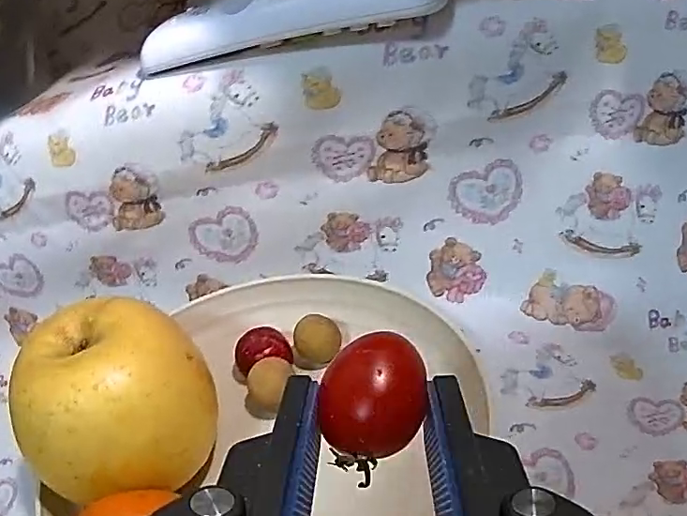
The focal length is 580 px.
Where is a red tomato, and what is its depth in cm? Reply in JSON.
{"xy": [376, 376], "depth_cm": 12.0}
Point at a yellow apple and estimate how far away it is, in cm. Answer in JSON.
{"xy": [113, 400], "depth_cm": 17.5}
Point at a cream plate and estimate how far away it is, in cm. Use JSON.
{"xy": [452, 354], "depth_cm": 23.9}
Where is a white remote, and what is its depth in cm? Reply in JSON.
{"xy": [296, 7], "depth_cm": 22.0}
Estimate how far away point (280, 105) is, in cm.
24.3
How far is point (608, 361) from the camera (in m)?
0.264
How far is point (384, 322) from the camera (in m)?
0.273
